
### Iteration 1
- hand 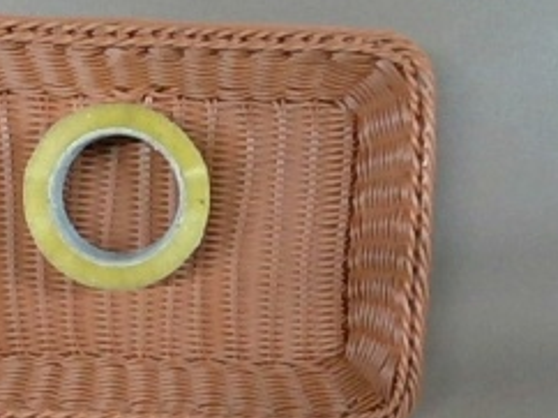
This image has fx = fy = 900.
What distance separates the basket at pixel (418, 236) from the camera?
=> 0.535 meters.

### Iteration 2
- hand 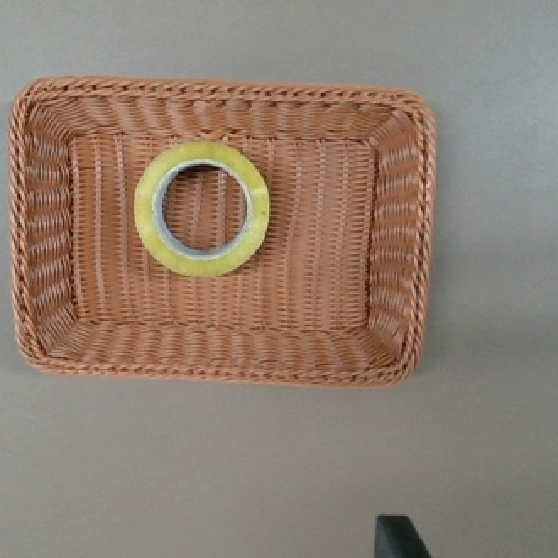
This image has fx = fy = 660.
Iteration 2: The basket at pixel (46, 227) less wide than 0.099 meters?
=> No.
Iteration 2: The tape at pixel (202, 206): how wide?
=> 0.110 meters.
